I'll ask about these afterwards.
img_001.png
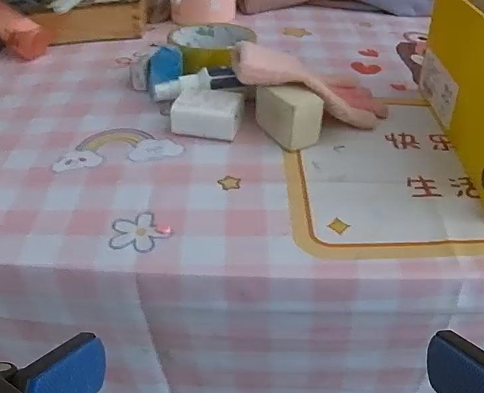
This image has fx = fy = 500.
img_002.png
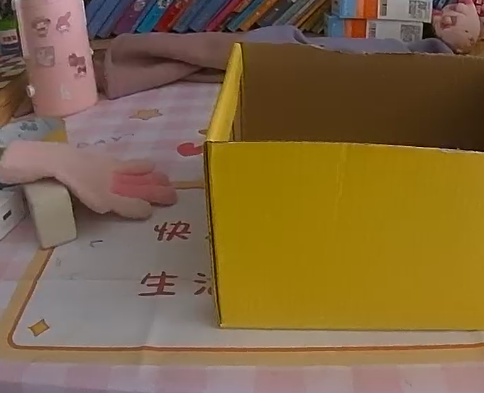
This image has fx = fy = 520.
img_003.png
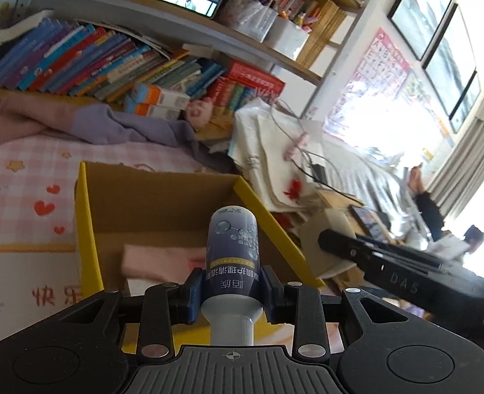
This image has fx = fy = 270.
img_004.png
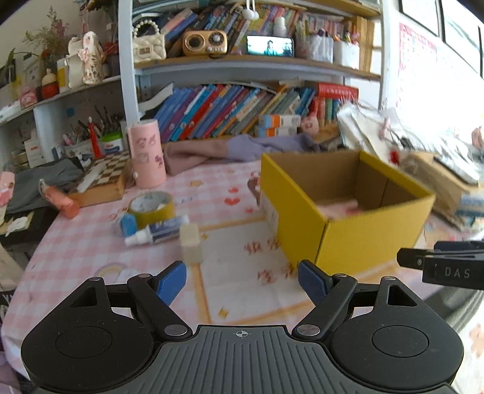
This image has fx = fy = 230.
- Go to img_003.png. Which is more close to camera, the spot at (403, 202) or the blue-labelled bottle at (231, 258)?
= blue-labelled bottle at (231, 258)
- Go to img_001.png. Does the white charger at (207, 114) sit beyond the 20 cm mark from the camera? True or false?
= true
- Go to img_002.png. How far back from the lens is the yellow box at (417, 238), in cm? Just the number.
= 26.4
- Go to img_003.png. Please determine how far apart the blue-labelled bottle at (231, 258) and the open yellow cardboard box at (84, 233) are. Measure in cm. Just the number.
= 16.6
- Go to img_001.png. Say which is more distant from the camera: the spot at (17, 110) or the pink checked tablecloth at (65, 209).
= spot at (17, 110)
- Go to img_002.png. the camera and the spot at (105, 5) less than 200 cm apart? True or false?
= true
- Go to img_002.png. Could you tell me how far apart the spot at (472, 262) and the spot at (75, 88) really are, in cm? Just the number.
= 51.9
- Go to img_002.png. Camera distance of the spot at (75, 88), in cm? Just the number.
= 63.1
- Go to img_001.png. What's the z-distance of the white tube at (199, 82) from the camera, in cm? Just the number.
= 42.9
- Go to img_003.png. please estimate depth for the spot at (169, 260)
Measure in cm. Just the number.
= 34.3
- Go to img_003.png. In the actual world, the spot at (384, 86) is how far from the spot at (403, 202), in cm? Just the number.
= 96.9
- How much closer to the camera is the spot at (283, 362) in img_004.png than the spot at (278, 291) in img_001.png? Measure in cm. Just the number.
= 24.3
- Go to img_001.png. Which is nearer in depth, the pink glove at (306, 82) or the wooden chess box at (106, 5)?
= pink glove
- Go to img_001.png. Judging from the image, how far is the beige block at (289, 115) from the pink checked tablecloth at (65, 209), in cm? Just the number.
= 17.6
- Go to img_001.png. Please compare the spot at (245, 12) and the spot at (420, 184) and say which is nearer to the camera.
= spot at (420, 184)
